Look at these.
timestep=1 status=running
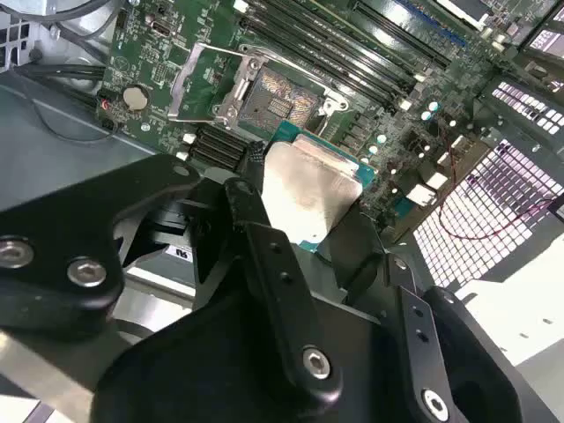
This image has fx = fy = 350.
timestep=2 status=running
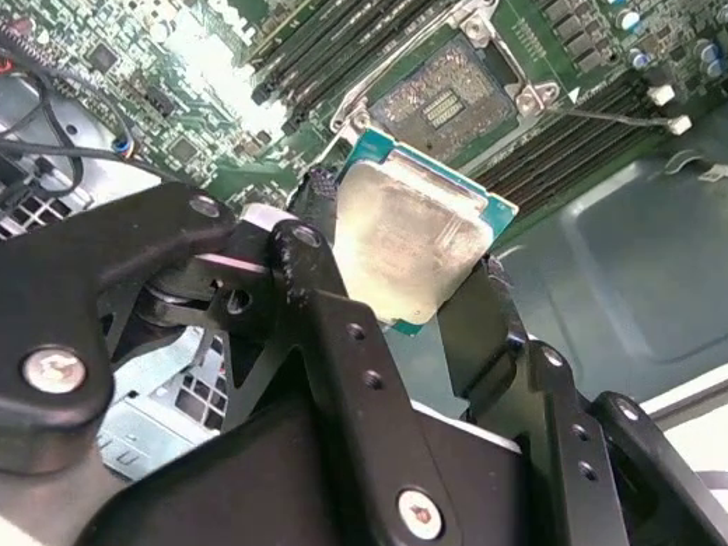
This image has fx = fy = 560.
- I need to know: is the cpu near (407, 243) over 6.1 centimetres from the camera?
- yes
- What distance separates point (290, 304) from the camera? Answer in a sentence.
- Point (290, 304) sits 9.5 centimetres from the camera.
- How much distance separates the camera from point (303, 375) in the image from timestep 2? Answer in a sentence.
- The picture puts point (303, 375) in the image from timestep 2 at a depth of 8.8 centimetres.
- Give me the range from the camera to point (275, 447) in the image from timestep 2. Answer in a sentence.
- Seen from the camera, point (275, 447) in the image from timestep 2 lies at a depth of 6.9 centimetres.
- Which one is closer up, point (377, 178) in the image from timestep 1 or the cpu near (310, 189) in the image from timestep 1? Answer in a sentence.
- Of point (377, 178) in the image from timestep 1 and the cpu near (310, 189) in the image from timestep 1, the camera is closer to the cpu near (310, 189) in the image from timestep 1.
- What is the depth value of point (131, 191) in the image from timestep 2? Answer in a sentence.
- From where the picture was taken, point (131, 191) in the image from timestep 2 is about 33.3 centimetres away.
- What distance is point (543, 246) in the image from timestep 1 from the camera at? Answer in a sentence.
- From the look of it, point (543, 246) in the image from timestep 1 is 21.1 centimetres from the camera.
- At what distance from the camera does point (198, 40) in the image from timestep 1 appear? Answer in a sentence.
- The camera is separated from point (198, 40) in the image from timestep 1 by 27.4 centimetres.
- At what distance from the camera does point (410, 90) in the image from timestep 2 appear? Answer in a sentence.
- Point (410, 90) in the image from timestep 2 sits 27.9 centimetres from the camera.
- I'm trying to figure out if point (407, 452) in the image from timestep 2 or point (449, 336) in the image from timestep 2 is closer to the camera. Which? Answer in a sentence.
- Between point (407, 452) in the image from timestep 2 and point (449, 336) in the image from timestep 2, the one more in the foreground is point (407, 452) in the image from timestep 2.
